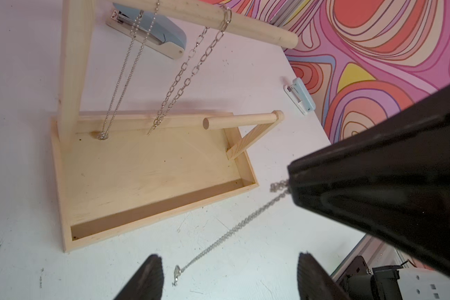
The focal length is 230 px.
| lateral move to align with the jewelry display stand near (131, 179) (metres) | left by 0.14 |
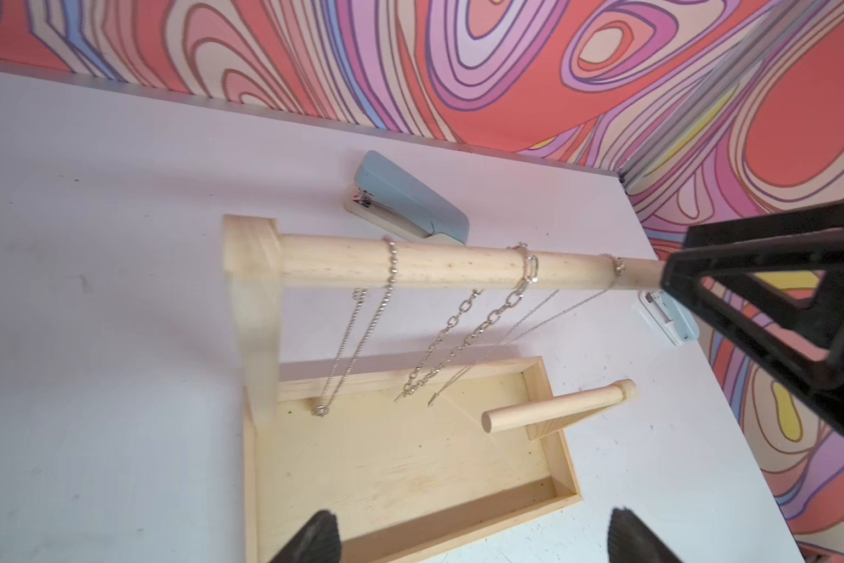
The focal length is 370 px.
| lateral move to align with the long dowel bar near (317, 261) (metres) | left by 0.05 |
